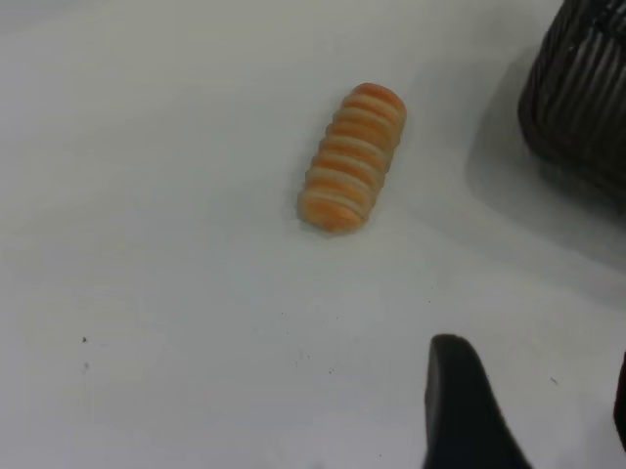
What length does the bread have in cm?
approximately 14.1 centimetres

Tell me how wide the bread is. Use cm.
approximately 6.4 centimetres

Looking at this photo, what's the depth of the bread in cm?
approximately 50.5 centimetres

